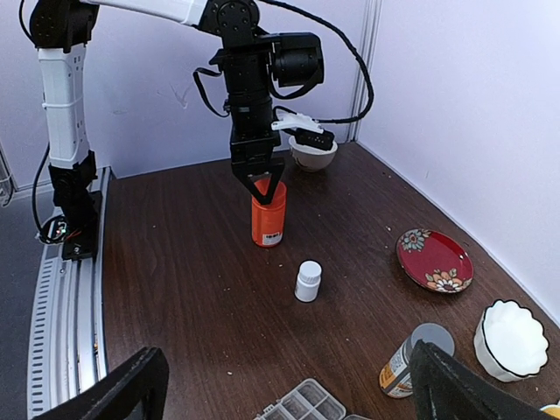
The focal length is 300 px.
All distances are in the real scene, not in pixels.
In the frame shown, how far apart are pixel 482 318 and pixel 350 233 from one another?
28.4cm

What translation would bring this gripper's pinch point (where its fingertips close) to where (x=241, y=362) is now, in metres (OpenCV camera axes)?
(-0.056, 0.139, 0.242)

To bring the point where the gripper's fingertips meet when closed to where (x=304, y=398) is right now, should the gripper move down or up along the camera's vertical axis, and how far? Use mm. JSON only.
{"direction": "down", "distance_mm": 166}

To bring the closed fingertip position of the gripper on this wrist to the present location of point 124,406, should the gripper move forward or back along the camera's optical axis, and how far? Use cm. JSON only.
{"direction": "back", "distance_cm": 2.6}

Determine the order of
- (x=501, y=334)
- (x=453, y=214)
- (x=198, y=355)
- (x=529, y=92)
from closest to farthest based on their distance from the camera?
(x=198, y=355) < (x=501, y=334) < (x=529, y=92) < (x=453, y=214)

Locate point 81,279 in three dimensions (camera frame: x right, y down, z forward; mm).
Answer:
(-328, 116, 394)

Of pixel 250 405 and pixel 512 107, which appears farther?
pixel 512 107

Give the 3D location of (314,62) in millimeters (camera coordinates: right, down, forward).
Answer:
(37, -175, 329)

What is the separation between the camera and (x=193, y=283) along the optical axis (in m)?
0.425

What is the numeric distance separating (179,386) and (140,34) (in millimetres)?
666

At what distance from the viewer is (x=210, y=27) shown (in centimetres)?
29.1

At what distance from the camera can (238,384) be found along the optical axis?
1.017 feet

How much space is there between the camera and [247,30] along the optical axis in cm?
29.4

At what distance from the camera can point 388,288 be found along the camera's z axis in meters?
0.445

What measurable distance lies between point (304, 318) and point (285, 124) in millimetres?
267

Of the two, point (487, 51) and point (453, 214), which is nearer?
point (487, 51)

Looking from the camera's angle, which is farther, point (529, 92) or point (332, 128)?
point (332, 128)

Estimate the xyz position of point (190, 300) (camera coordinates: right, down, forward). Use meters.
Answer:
(-0.135, 0.134, 0.400)

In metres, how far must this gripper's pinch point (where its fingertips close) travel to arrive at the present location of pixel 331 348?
0.304

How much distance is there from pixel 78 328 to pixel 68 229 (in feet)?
0.736

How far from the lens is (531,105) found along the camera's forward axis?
398 mm

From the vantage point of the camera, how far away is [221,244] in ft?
1.629

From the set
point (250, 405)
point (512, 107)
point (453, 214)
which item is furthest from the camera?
point (453, 214)

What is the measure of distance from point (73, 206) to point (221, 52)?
0.374 m

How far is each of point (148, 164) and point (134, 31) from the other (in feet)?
1.103

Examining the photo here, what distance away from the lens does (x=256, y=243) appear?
1.645ft

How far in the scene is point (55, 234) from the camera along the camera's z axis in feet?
1.521
